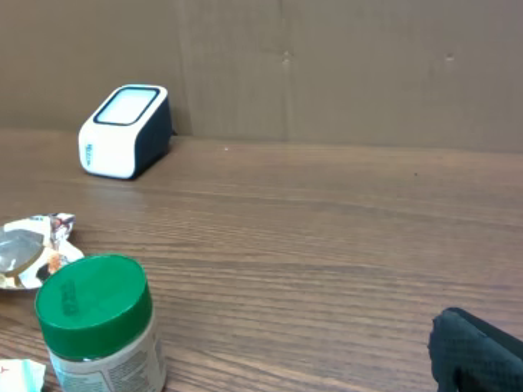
distance gripper fingertips→the green-lidded jar? Reply in plain English.

The green-lidded jar is 18.7 centimetres away.

